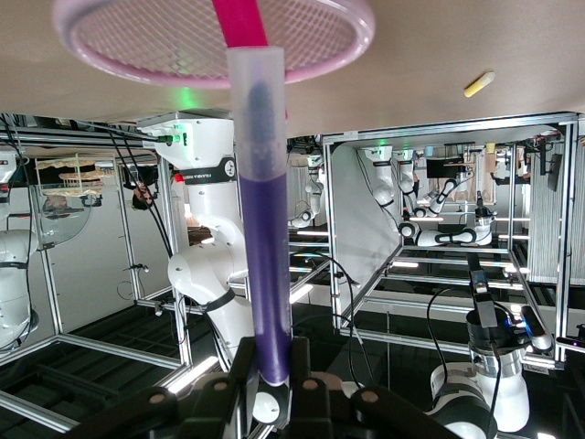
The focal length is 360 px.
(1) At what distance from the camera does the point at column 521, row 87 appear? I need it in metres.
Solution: 0.687 metres.
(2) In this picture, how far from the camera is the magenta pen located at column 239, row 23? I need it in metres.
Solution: 0.089 metres.
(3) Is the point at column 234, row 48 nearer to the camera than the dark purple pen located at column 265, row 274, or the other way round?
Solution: The point at column 234, row 48.
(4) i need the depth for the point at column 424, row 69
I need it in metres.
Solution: 0.505 metres.
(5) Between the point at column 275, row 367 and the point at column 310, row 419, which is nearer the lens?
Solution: The point at column 310, row 419.
